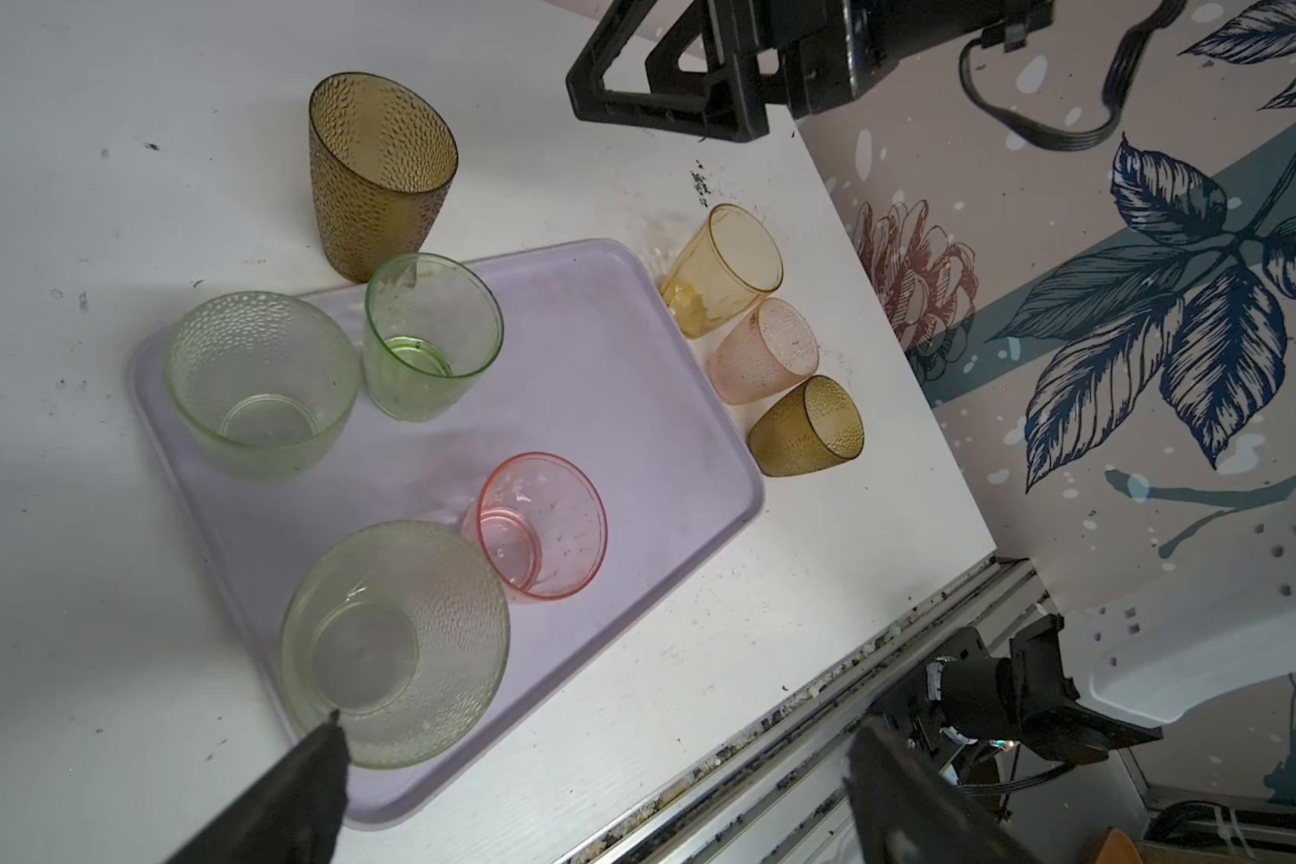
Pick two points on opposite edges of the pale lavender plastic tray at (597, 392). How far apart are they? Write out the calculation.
Actual size ≈ 38.2 cm
Opposite edges: (227, 606), (687, 345)
Apparent size = √((687 − 227)² + (606 − 345)²) = 529 px
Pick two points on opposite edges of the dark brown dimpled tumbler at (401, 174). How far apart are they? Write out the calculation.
Actual size ≈ 7.8 cm
Opposite edges: (312, 179), (454, 172)
Apparent size = √((454 − 312)² + (179 − 172)²) = 142 px
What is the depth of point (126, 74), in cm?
32.4
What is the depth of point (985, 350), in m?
0.69
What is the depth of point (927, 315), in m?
0.74
